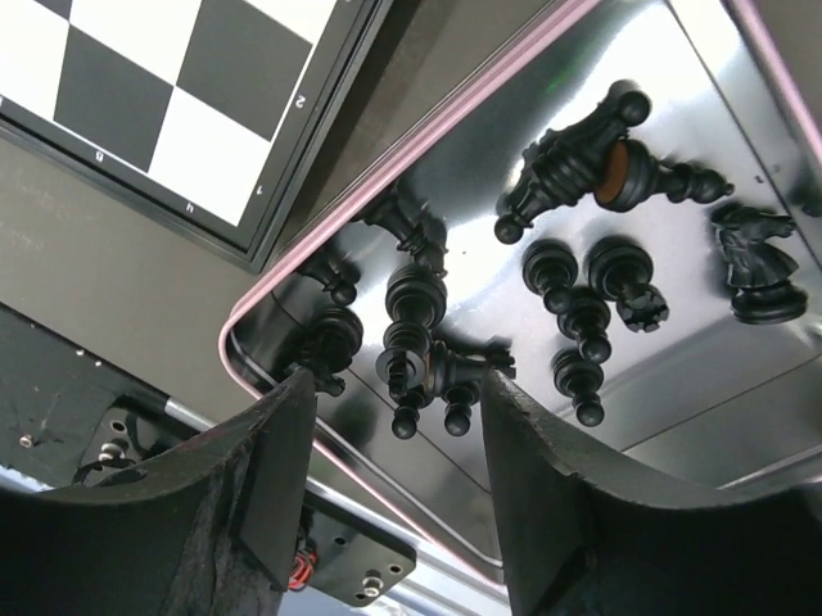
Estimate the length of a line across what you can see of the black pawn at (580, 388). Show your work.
Actual span ≈ 1.7 cm
Edge pixels: (556, 388), (599, 388)
Apparent span = 599 - 556 = 43 px
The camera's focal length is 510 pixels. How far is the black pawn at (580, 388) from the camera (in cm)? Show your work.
Depth = focal length × actual span / apparent span = 510 × 1.7 / 43 = 20.2 cm
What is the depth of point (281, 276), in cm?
15.6
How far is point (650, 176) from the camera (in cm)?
15.8
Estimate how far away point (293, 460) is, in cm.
11.8
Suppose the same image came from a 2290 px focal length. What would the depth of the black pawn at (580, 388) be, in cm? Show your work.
Depth = focal length × actual span / apparent span = 2290 × 1.7 / 43 = 90.5 cm
